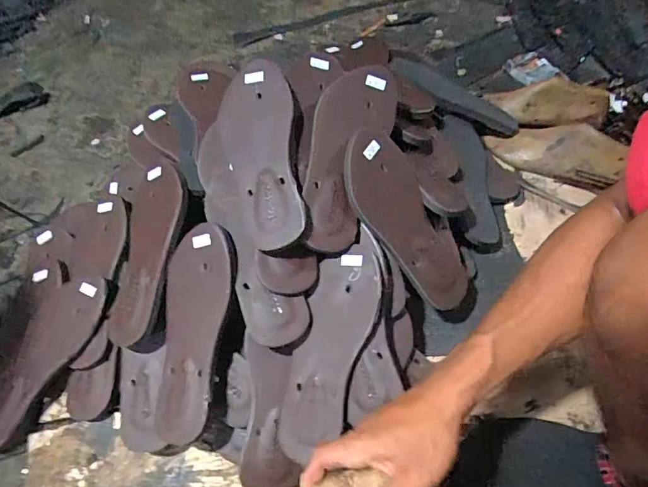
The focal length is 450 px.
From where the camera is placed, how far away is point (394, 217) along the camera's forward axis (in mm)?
543

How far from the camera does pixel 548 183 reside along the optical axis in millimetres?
738

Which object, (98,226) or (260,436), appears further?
(98,226)

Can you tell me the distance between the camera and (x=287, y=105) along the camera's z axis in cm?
54.7

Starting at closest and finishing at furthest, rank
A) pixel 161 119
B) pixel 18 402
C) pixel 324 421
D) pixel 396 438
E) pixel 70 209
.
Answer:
pixel 396 438
pixel 324 421
pixel 18 402
pixel 161 119
pixel 70 209

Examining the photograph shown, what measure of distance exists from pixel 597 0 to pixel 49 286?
135.4 centimetres

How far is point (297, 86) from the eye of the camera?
0.563 metres

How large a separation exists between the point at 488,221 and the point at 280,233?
12.47 inches

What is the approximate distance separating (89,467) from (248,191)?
1.279 ft

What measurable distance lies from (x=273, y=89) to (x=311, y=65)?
67mm

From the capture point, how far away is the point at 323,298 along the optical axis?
51.9 cm

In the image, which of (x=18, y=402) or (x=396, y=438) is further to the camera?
(x=18, y=402)

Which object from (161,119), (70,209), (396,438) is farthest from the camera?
(70,209)

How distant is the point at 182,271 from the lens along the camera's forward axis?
534 mm

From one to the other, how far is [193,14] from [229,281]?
0.785 m

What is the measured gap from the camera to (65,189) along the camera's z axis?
80.4 cm

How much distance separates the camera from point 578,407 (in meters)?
0.546

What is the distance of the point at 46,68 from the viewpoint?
3.243 ft

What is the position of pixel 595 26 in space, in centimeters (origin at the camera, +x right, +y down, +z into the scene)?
(70.0, -56.0, 116.3)

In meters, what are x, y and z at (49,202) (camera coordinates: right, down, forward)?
(-0.482, -0.071, 0.791)

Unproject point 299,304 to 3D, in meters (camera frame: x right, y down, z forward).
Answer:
(-0.028, 0.069, 0.512)

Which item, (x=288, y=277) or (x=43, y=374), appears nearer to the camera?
(x=288, y=277)

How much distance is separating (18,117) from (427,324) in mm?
902
